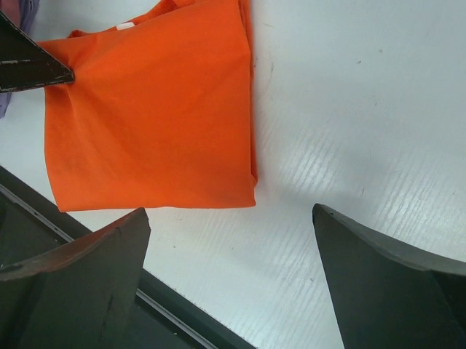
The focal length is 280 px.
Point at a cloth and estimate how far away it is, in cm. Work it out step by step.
Pixel: (149, 130)
Edge pixels: (144, 14), (151, 206)
Apparent span = sqrt((151 - 144)^2 + (206 - 14)^2) = 192 px
Real span ≈ 20.0 cm
Distance = focal length * real span / apparent span = 280 * 20.0 / 192 = 29.2 cm
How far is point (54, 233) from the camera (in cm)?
35.4
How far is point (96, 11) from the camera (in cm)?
33.3
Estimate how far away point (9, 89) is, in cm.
24.0
